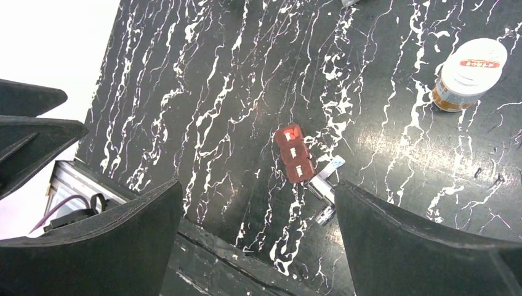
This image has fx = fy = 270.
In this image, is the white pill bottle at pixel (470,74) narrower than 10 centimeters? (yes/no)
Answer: yes
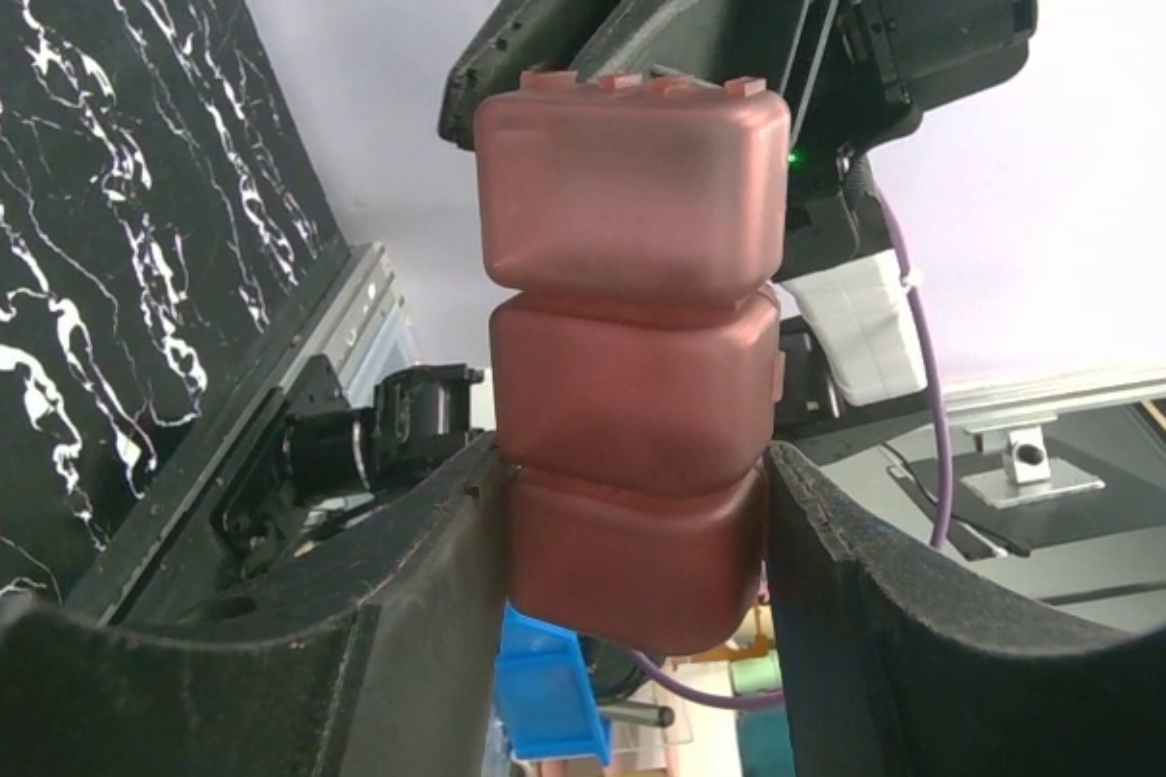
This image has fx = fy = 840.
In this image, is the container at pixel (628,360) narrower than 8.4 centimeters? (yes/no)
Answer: yes
